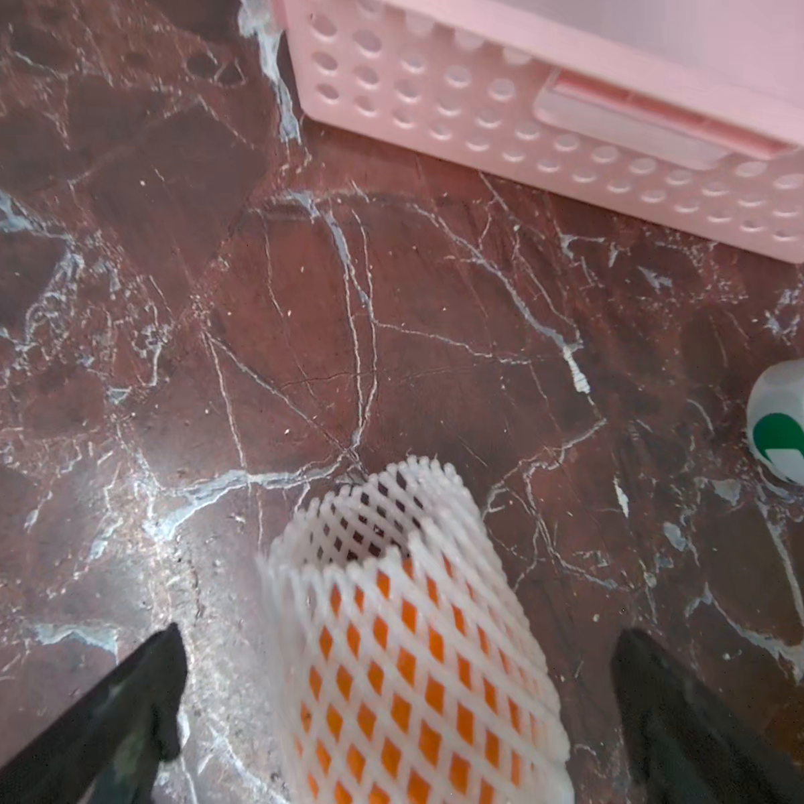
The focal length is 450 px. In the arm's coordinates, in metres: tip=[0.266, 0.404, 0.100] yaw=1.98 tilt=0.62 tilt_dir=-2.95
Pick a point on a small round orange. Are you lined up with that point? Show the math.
Small round orange: pixel (394, 710)
Going straight down, the gripper lands at: (391, 632)
Gap right in the picture: about 0.001 m
Gap up in the picture: about -0.016 m
Picture right, in the arm's axes = (cos(yaw), sin(yaw)) = (cos(1.98), sin(1.98)) = (-0.398, 0.917)
Picture up, in the arm's axes = (-sin(yaw), cos(yaw)) = (-0.917, -0.398)
Move = gap right * picture right + gap up * picture up = 0.001 * (-0.398, 0.917) + (-0.016) * (-0.917, -0.398) = (0.014, 0.007) m
Goal = tip + move = (0.266, 0.404) + (0.014, 0.007) = (0.280, 0.411) m
Distance to move = sqrt(0.014^2 + 0.007^2) = 0.016 m
Lined up (within 0.02 m)? 0.016 < 0.02, so yes
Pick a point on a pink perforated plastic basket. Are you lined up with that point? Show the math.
Pink perforated plastic basket: pixel (599, 175)
Going straight down, the gripper lands at: (391, 632)
Gap right in the picture: about 0.085 m
Gap up in the picture: about 0.141 m
Picture right, in the arm's axes = (cos(yaw), sin(yaw)) = (cos(1.98), sin(1.98)) = (-0.398, 0.917)
Picture up, in the arm's axes = (-sin(yaw), cos(yaw)) = (-0.917, -0.398)
Move = gap right * picture right + gap up * picture up = 0.085 * (-0.398, 0.917) + 0.141 * (-0.917, -0.398) = (-0.163, 0.022) m
Goal = tip + move = (0.266, 0.404) + (-0.163, 0.022) = (0.103, 0.426) m
Distance to move = sqrt((-0.163)^2 + 0.022^2) = 0.164 m
Lined up (within 0.02 m)? 0.164 >= 0.02, so no
